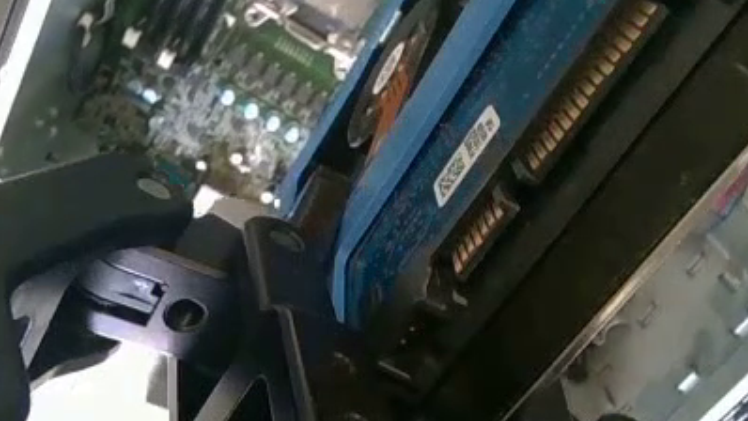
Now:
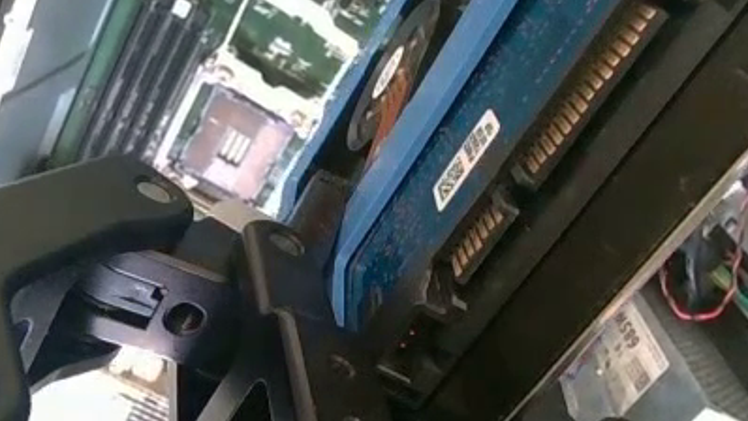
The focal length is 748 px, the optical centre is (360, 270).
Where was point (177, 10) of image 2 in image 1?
out of view
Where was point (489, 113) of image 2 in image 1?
moved
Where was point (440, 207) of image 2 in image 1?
moved
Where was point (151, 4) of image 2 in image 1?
out of view
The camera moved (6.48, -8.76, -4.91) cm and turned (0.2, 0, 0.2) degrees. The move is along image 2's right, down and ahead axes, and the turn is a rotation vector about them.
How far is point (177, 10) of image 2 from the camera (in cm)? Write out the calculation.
Match in image 1: out of view, so can't triangulate
Estimated depth ≈ 40.8 cm
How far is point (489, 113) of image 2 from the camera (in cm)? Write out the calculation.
Match in image 1: it moved, so can't triangulate
Estimated depth ≈ 10.7 cm
